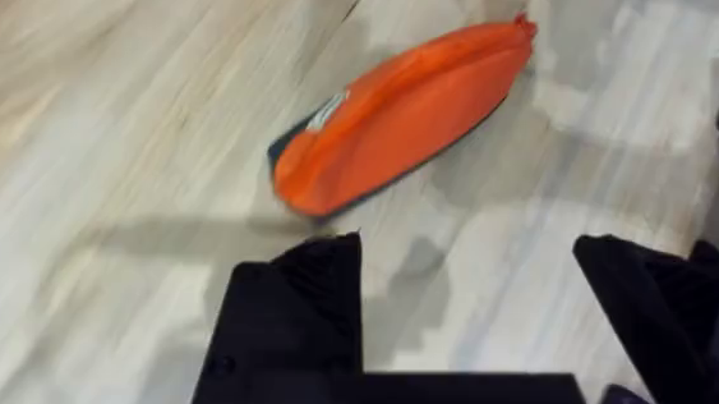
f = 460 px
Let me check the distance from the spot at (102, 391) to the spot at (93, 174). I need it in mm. 153
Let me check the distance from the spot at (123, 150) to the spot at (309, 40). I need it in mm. 171
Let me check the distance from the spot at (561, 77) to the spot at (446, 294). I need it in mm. 242
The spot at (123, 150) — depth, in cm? 34.4
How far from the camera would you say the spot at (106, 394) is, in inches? 12.7
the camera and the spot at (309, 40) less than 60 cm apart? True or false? true
